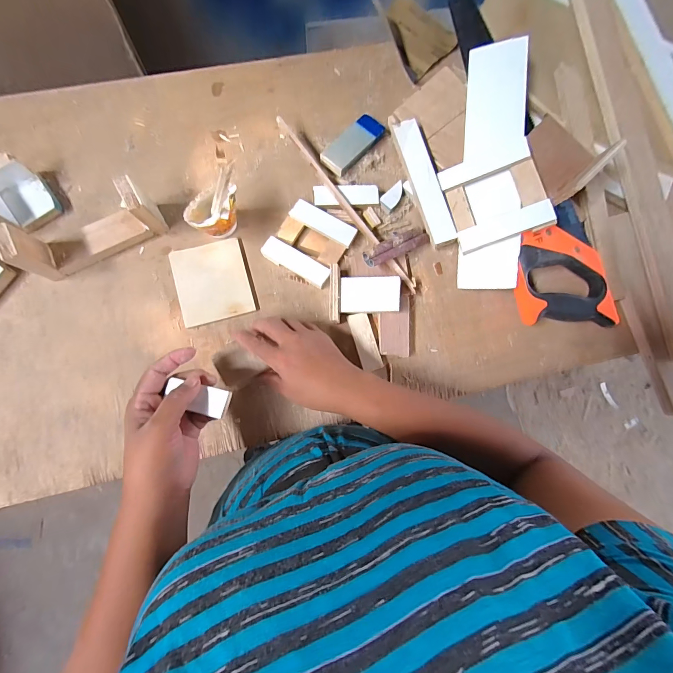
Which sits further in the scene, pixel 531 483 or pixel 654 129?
pixel 654 129

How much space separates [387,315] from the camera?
0.437m

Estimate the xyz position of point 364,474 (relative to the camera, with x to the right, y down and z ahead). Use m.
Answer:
(0.021, 0.106, 0.261)

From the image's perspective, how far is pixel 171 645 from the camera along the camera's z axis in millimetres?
185

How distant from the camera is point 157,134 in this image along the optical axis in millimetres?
460

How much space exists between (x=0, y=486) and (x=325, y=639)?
0.439 metres

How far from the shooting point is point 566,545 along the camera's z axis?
18.4cm

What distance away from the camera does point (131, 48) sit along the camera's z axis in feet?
1.990

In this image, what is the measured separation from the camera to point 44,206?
42.3cm

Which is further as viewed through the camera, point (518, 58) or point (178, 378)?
point (518, 58)

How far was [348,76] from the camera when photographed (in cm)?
49.4

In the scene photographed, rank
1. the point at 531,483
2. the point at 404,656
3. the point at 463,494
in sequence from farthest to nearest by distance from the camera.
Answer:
1. the point at 531,483
2. the point at 463,494
3. the point at 404,656

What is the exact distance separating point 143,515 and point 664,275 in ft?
2.131

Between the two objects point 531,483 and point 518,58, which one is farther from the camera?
point 518,58

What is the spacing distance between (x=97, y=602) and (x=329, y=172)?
1.696 ft

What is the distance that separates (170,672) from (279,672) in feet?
0.203

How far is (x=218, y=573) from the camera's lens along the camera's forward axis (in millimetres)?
209

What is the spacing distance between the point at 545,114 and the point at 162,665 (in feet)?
2.191

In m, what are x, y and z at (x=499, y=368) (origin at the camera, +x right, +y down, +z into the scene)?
(0.216, 0.042, 0.452)

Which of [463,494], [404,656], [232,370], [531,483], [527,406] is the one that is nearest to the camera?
[404,656]

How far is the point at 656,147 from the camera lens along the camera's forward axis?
1.562 feet

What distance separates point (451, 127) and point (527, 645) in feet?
1.735

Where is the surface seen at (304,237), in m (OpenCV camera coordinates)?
(-0.043, -0.133, 0.456)
